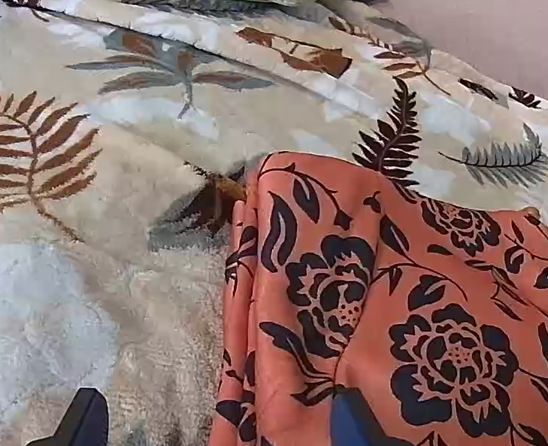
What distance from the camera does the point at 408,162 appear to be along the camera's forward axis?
406 mm

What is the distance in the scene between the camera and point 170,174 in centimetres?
28.5

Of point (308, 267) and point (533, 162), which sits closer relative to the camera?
point (308, 267)

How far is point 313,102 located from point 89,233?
0.864 feet

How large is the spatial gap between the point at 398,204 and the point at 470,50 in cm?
47.5

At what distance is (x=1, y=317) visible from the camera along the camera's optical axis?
0.18 metres

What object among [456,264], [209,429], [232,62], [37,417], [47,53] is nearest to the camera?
[37,417]

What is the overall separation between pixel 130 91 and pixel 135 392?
245 mm

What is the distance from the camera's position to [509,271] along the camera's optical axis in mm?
285

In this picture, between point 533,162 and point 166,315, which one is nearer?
point 166,315

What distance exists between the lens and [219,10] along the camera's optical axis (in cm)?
50.5

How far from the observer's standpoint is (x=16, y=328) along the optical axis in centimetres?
17.9

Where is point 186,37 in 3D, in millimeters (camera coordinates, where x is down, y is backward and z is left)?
(-181, -414, 79)

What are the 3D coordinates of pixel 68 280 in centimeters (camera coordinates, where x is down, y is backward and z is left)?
(2.6, -20.2, 9.7)

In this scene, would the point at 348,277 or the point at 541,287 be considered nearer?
the point at 348,277

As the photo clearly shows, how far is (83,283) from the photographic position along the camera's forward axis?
0.673 feet

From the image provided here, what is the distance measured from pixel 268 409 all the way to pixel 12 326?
120 mm

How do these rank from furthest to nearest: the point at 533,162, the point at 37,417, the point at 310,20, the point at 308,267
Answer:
the point at 310,20
the point at 533,162
the point at 308,267
the point at 37,417

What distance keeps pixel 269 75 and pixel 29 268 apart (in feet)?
1.01

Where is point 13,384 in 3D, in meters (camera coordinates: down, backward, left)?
(0.067, -0.164, 0.109)

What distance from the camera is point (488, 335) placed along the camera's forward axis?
221 millimetres

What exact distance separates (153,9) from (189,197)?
0.25 metres

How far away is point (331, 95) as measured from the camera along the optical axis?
43.3 cm
